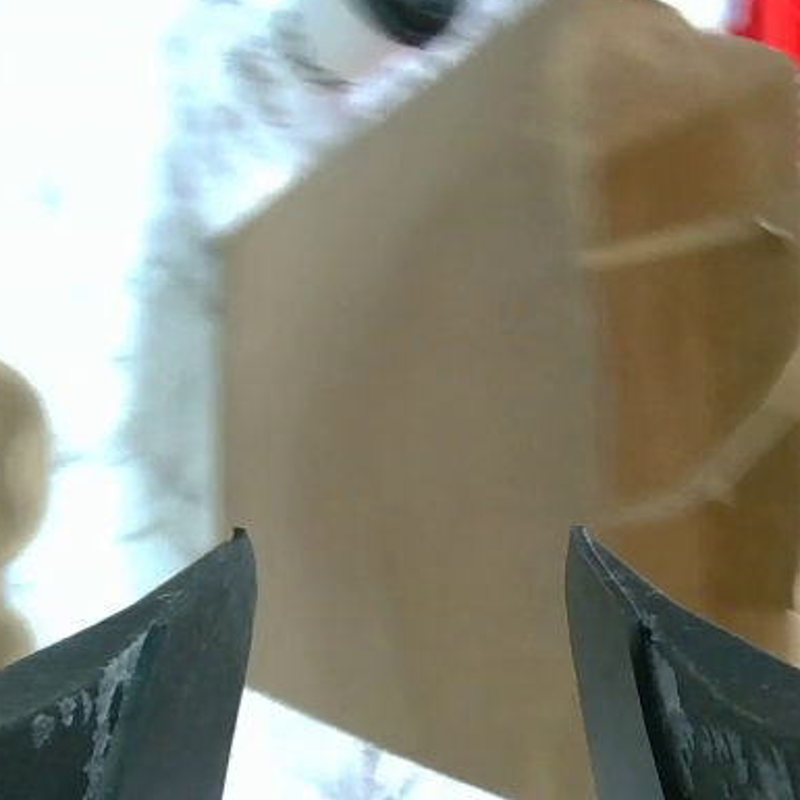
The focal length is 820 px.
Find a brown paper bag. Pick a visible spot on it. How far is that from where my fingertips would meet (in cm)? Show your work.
Where the fingertips would meet: at (408, 563), depth ≈ 14.9 cm
Brown paper bag: at (451, 393), depth ≈ 28.2 cm
Ahead = object depth - fingertip depth = 28.2 - 14.9 = 13.3 cm
Right of the fingertips ≈ 0.9 cm
Down from the fingertips ≈ -4.1 cm
Total distance = √(ahead² + right² + down²) = √(13.3² + 0.9² + (-4.1)²) = 13.9 cm
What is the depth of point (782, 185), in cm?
30.7
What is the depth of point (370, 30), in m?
0.451
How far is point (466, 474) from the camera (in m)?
0.275
